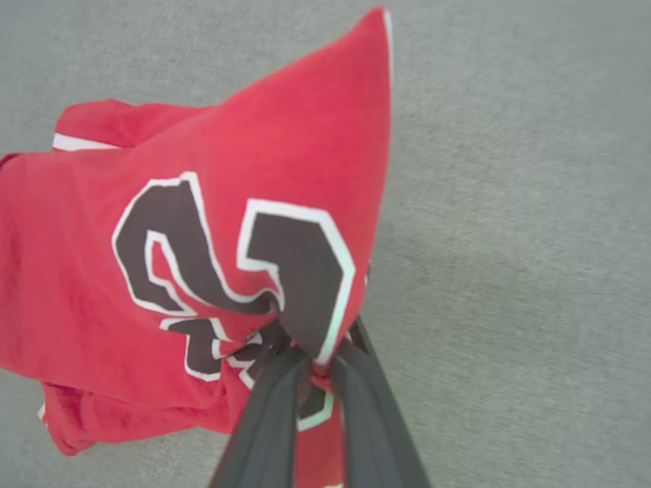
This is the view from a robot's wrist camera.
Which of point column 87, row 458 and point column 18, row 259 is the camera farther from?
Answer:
point column 87, row 458
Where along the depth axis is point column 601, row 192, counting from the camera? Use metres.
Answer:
0.191 metres
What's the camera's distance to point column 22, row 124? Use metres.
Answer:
0.204 metres
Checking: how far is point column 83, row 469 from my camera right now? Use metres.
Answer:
0.185 metres
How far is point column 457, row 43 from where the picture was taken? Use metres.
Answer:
0.211 metres
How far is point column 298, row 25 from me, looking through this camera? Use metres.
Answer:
0.213 metres
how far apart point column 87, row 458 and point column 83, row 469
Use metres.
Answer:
0.008 metres
